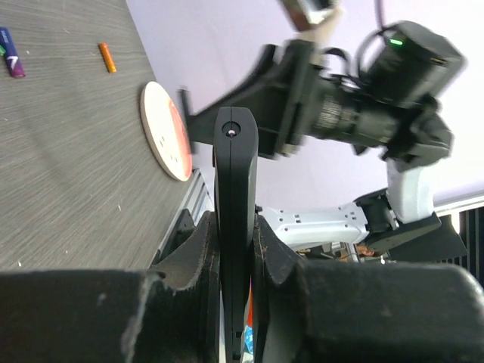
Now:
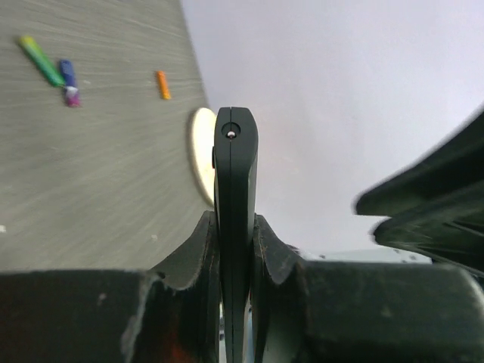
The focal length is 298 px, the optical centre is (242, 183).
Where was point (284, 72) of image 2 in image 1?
[229, 41]
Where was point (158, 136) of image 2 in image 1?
[109, 109]
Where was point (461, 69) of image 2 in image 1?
hidden
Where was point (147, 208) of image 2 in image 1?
[108, 179]
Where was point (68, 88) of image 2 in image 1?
[8, 57]
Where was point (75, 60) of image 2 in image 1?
[12, 28]
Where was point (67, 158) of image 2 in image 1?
[19, 129]
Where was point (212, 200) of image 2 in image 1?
[171, 172]
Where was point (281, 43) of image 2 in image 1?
[223, 12]
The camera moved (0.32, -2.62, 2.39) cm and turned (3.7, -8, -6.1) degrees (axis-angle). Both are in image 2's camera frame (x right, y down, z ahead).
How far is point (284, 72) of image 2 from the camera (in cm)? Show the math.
Match in image 1: (229, 41)
Lens distortion: small
Without the rotation = (229, 41) rotated by (-3.7, 8, 6.1) degrees = (284, 65)
Parallax in y = 65 - 72 = -7 px, too small to triangulate
Depth ~ 65.2 cm
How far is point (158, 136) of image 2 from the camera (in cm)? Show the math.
Match in image 1: (109, 109)
Lens distortion: small
Without the rotation = (109, 109) rotated by (-3.7, 8, 6.1) degrees = (165, 121)
Parallax in y = 121 - 136 = -15 px
Pixels from centre = 121 - 183 = -62 px
Depth = (focal length * move down - pixels from centre * move ahead) / parallax = (298 * (-2.62) - (-62) * 2.39) / (-15) = (-780.76 - (-148.18)) / (-15) = -632.58 / (-15) = 42.2 cm
